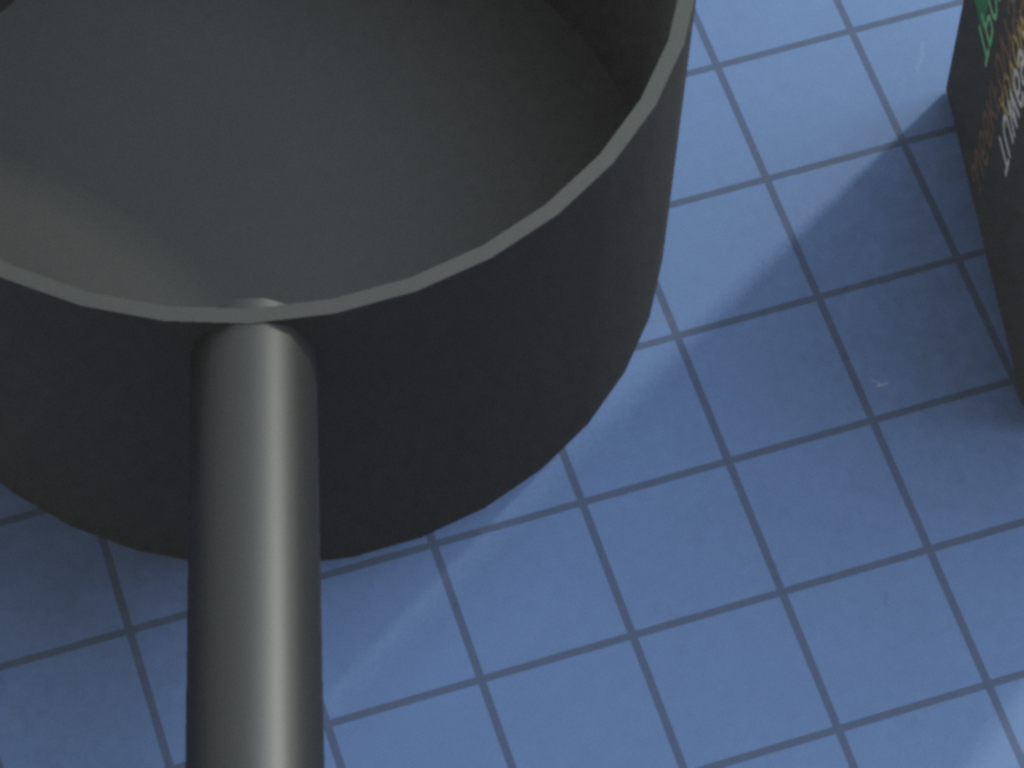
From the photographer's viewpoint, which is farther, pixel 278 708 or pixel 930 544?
pixel 930 544

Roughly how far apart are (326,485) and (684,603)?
7.7 cm

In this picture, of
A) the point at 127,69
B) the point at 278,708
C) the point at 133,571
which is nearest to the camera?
the point at 278,708

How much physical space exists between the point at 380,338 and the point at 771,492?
11.3 cm

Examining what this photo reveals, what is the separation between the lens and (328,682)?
64.3cm

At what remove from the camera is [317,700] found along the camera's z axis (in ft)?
1.737

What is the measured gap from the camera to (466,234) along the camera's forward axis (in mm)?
692

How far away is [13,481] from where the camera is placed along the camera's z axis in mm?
659

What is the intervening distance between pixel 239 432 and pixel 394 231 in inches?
5.60

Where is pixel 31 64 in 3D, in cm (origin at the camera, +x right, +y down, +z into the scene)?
(-10.3, -6.9, 71.4)

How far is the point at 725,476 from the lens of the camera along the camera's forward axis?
0.667 m

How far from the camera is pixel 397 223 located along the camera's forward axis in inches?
27.29

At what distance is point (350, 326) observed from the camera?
1.903 feet

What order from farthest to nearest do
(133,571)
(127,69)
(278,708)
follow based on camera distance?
(127,69)
(133,571)
(278,708)

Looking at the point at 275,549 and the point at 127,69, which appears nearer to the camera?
the point at 275,549

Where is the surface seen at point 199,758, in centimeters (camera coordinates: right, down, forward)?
(-4.9, 5.8, 51.8)

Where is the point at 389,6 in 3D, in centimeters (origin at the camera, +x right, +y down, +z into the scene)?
(-2.7, -8.2, 72.2)

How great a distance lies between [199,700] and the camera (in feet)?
1.723

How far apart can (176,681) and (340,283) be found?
0.094 metres

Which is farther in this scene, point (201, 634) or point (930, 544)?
point (930, 544)

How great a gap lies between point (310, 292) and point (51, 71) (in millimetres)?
80

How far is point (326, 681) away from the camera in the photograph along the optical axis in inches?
25.33

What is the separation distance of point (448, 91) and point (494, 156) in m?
0.020
